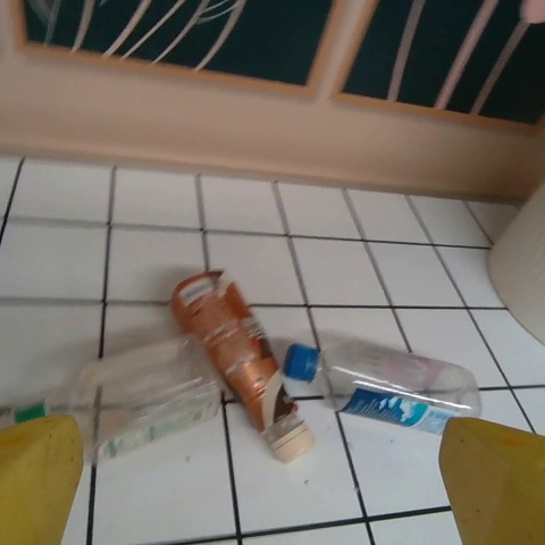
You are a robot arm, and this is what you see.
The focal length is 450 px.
Question: Taking x to grow rightward, would the offset dx = x_object - x_centre for the blue-labelled bottle seen at <371, 380> be negative or positive? Return JSON.
Answer: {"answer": "positive"}

Question: Is the blue-labelled bottle seen at <371, 380> neither left of the centre nor in the exact middle of the photo? Return JSON.
Answer: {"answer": "yes"}

